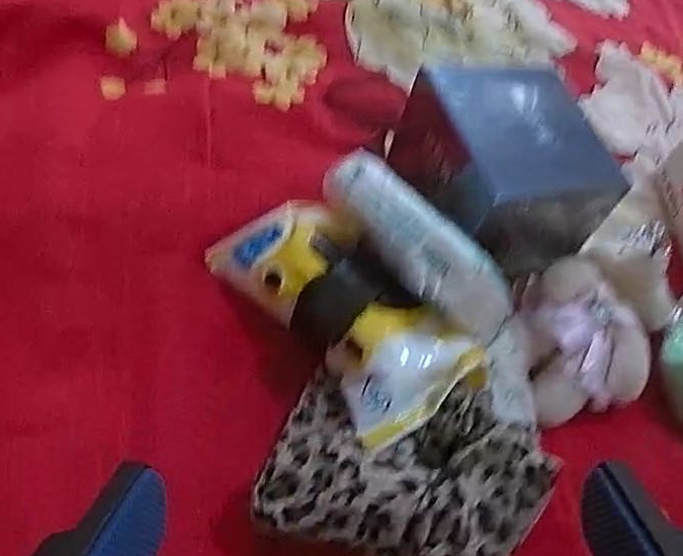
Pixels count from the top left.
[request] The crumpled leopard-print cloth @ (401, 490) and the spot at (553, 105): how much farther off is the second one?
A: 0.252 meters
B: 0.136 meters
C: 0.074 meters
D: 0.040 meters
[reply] C
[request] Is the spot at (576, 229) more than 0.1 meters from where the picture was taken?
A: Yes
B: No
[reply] A
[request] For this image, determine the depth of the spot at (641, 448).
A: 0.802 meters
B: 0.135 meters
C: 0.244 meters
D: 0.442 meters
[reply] C
